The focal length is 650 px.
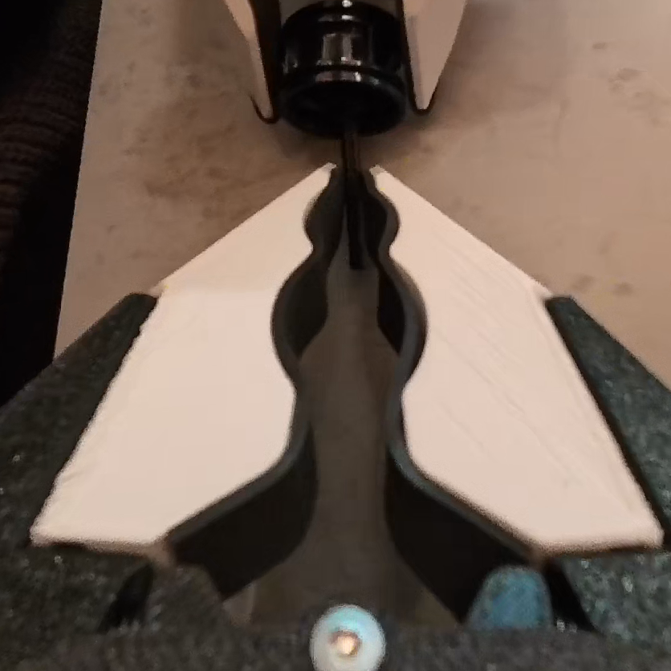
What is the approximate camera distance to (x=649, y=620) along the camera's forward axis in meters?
0.061

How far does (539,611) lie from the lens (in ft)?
0.203

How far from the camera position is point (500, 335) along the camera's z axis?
8.9 cm

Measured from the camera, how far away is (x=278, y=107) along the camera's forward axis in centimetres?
14.6

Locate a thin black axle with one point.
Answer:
(354, 214)

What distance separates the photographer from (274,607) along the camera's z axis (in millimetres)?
156

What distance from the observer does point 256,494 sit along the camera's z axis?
2.81 inches

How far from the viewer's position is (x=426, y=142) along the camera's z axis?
0.155 metres
